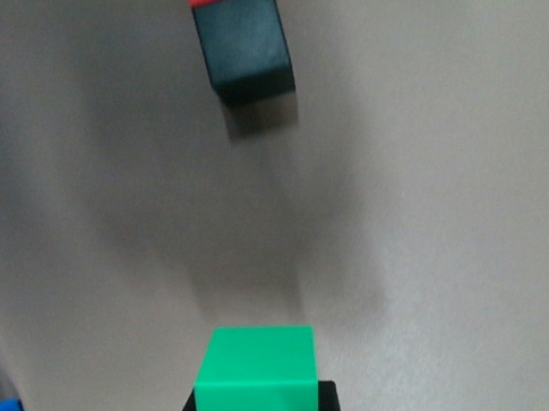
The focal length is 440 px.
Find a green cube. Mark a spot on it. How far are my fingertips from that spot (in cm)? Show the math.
Where the fingertips would meet: at (264, 404), depth ≈ 16.4 cm
Green cube: at (257, 384), depth ≈ 12.1 cm
Ahead = object depth - fingertip depth = 12.1 - 16.4 = -4.3 cm
Right of the fingertips ≈ 0.1 cm
Down from the fingertips ≈ -2.1 cm
Distance = sqrt(ahead^2 + right^2 + down^2) = sqrt((-4.3)^2 + 0.1^2 + (-2.1)^2) = 4.8 cm
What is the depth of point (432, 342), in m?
0.215
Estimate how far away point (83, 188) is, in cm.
22.1
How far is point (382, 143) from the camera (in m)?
0.211
